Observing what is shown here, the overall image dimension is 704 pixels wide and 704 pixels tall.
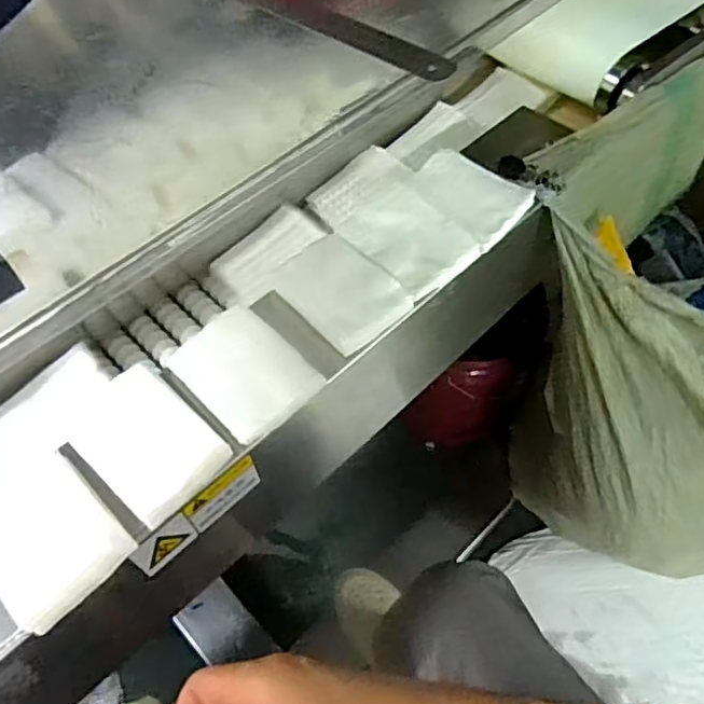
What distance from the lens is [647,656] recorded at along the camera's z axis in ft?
3.922

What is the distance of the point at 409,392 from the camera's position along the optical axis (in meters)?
1.326

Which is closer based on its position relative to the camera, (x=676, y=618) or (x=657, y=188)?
(x=657, y=188)

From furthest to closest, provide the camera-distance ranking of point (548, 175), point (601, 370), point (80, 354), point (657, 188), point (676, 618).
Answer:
point (676, 618)
point (657, 188)
point (601, 370)
point (548, 175)
point (80, 354)

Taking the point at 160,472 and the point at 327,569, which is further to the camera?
the point at 327,569

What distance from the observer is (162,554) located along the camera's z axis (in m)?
0.445

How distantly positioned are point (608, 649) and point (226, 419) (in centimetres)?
108.1

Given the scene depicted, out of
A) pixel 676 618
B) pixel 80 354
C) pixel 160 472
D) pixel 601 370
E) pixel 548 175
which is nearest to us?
pixel 160 472

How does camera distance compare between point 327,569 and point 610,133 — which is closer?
point 610,133

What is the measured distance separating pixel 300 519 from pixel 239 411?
94.2 centimetres

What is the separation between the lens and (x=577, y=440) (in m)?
0.888

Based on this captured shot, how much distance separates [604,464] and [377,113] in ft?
1.794

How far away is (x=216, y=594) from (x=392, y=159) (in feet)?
2.728

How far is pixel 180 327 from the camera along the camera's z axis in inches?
23.53

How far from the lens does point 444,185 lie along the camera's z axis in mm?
550

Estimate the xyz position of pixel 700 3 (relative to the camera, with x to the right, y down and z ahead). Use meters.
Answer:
(0.387, -0.387, 0.720)

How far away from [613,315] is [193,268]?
42.9 cm

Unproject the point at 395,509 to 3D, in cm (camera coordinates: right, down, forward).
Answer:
(9.1, 33.4, 135.9)

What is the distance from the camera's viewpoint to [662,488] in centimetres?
87.8

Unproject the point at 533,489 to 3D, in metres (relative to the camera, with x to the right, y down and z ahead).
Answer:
(0.327, 0.250, 1.159)

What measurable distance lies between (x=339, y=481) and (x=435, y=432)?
0.228 meters

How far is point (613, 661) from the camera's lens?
119.6 cm

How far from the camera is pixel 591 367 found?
2.374 ft
